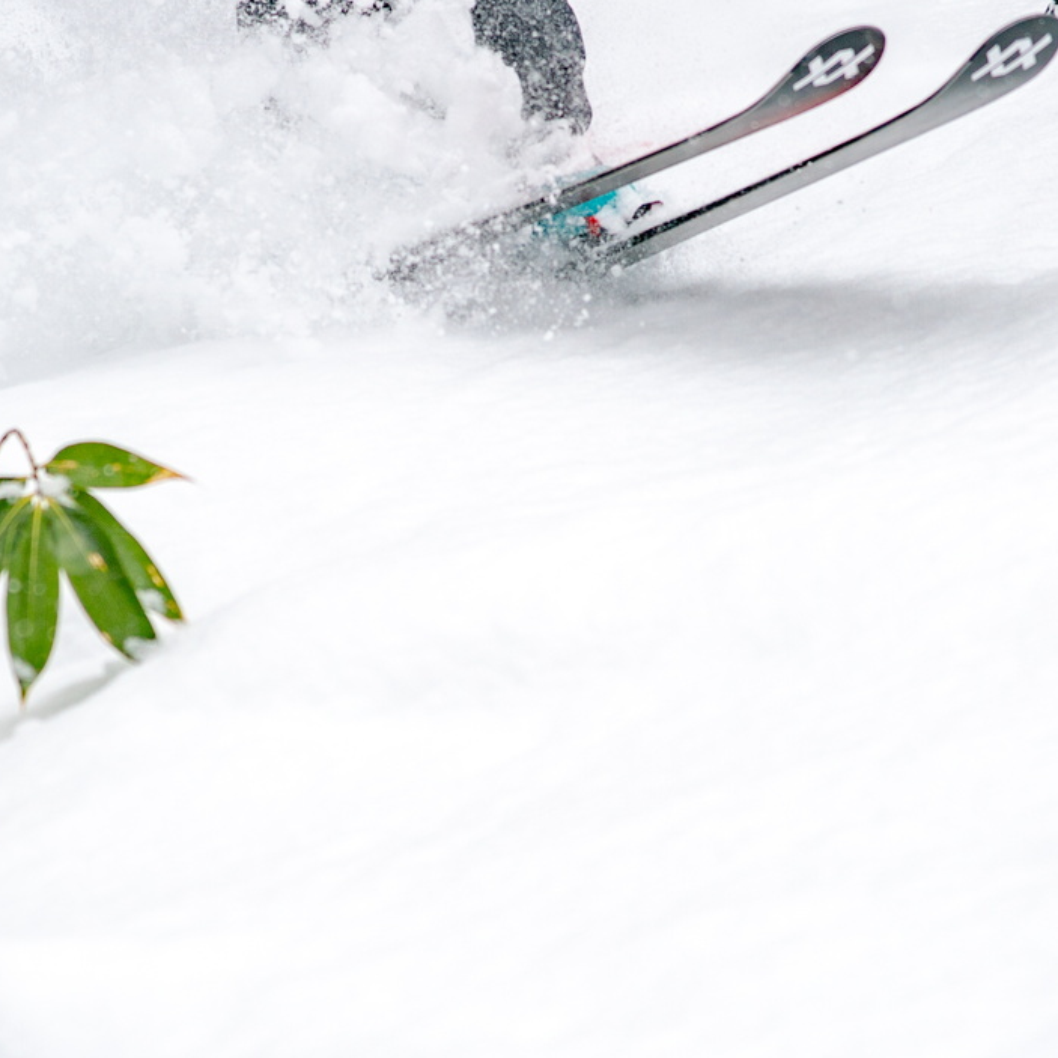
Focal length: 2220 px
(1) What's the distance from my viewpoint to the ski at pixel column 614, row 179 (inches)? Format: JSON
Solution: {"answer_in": 135.2}
